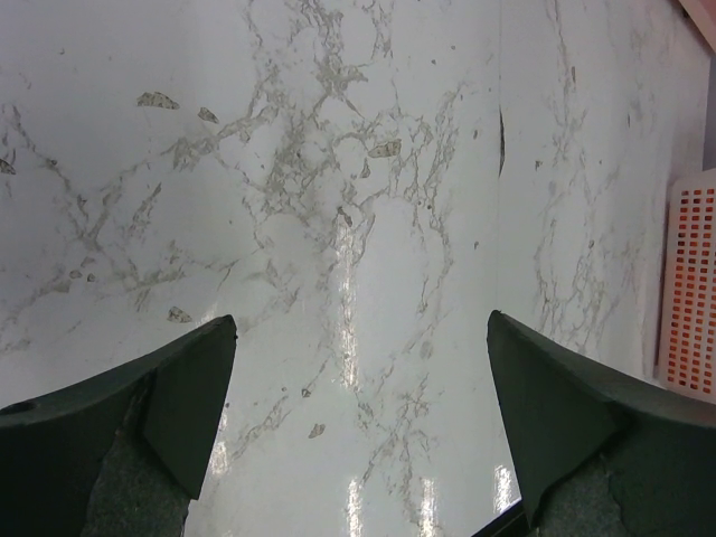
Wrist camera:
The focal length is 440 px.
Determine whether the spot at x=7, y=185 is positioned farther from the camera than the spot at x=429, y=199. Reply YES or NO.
NO.
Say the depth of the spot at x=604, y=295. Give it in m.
0.468 m.
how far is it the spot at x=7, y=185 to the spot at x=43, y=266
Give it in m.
Around 0.031 m, point to point.
